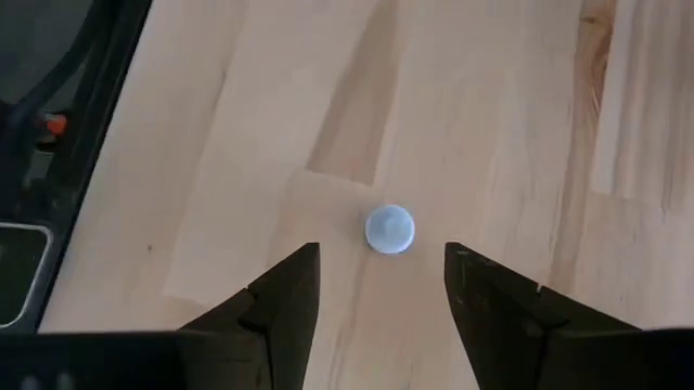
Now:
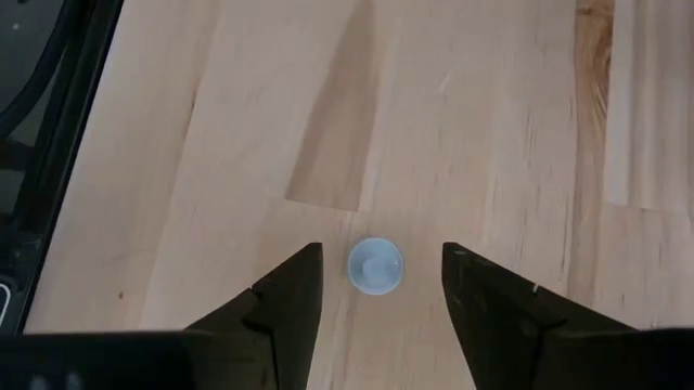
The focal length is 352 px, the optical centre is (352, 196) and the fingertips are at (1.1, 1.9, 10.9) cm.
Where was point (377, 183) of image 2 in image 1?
[392, 162]
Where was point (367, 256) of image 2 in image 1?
[386, 217]
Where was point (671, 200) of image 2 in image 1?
[648, 193]
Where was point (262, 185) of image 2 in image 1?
[286, 156]
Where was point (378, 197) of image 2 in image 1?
[392, 175]
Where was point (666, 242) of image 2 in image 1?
[640, 228]
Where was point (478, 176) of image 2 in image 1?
[482, 163]
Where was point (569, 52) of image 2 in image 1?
[571, 56]
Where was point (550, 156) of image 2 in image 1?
[546, 148]
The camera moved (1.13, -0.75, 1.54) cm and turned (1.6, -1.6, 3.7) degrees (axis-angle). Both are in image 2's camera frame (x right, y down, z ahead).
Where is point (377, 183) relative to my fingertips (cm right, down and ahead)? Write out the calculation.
Match in image 1: (392, 162)
Lens distortion: small
With the camera's turn undone = (392, 162) rotated by (-1.6, 1.6, -3.7) degrees = (400, 169)
Disparity in x = 400 - 377 = 23 px
Pixels from centre = 400 - 352 = 48 px
Depth = (focal length × move right - pixels from centre × move ahead) / disparity = (352 × 1.13 - 48 × 1.54) / 23 = (397.76 - 73.92) / 23 = 323.84 / 23 = 14.1 cm
Right of the camera = (x - centre x) × depth / focal length = (377 - 352) × 14.1 / 352 = 1.0 cm
Down from the camera = (y - centre y) × depth / focal length = (183 - 196) × 14.1 / 352 = -0.5 cm
Offset = (right, down, depth) - fingertips = (1.0, -0.5, 14.1) - (1.1, 1.9, 10.9) = (-0.1, -2.4, 3.2) cm
Between the fingers? no
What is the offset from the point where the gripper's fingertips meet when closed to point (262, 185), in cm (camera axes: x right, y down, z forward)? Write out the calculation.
Match in image 1: (286, 156)
Lens distortion: small
With the camera's turn undone = (286, 156) rotated by (-1.6, 1.6, -3.7) degrees = (294, 170)
Disparity in x = 294 - 262 = 32 px
Pixels from centre = 294 - 352 = -58 px
Depth = (focal length × move right - pixels from centre × move ahead) / disparity = (352 × 1.13 - (-58) × 1.54) / 32 = (397.76 - (-89.32)) / 32 = 487.08 / 32 = 15.2 cm
Right of the camera = (x - centre x) × depth / focal length = (262 - 352) × 15.2 / 352 = -3.9 cm
Down from the camera = (y - centre y) × depth / focal length = (185 - 196) × 15.2 / 352 = -0.5 cm
Offset = (right, down, depth) - fingertips = (-3.9, -0.5, 15.2) - (1.1, 1.9, 10.9) = (-5.0, -2.4, 4.3) cm
Between the fingers? no
